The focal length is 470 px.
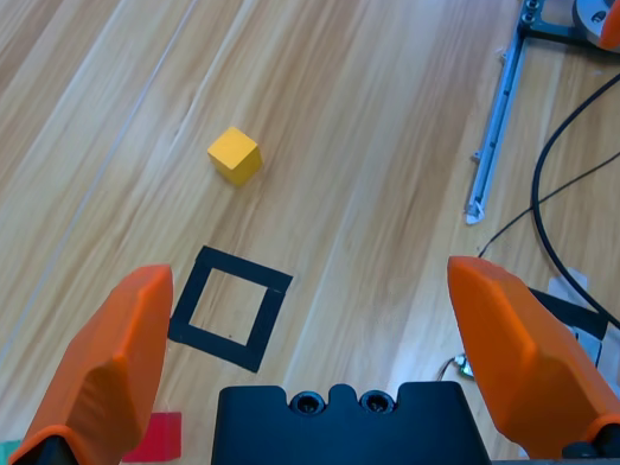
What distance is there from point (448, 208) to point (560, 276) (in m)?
0.123

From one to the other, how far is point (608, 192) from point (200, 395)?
453 millimetres

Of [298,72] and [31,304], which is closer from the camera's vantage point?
[31,304]

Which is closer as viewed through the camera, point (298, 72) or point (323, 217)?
point (323, 217)

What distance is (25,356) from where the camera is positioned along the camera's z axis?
0.454m

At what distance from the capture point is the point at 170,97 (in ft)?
1.844

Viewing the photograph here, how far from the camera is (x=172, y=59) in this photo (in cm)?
58.3

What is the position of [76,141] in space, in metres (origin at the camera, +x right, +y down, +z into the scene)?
(-0.280, -0.109, 0.547)

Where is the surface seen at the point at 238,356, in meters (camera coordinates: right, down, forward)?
(-0.069, 0.120, 0.445)

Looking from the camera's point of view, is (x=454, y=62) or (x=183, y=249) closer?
(x=183, y=249)

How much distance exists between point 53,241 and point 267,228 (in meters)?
0.240

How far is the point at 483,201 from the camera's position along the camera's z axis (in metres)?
0.475

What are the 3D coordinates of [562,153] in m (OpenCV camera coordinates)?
(0.264, -0.082, 0.506)

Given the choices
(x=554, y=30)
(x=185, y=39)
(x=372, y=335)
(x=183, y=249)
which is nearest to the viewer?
(x=372, y=335)

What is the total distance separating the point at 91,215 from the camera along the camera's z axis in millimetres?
510

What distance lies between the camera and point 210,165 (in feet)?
1.720

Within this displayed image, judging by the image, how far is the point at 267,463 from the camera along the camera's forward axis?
0.067 meters

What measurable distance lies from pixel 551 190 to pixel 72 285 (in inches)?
20.06

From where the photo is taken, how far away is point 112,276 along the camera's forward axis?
48.1 cm

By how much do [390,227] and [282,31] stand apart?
29.1 centimetres

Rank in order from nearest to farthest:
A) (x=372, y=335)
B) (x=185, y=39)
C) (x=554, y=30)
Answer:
(x=372, y=335), (x=554, y=30), (x=185, y=39)

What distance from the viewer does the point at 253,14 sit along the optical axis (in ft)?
1.976

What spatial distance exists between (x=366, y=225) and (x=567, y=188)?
0.208 m
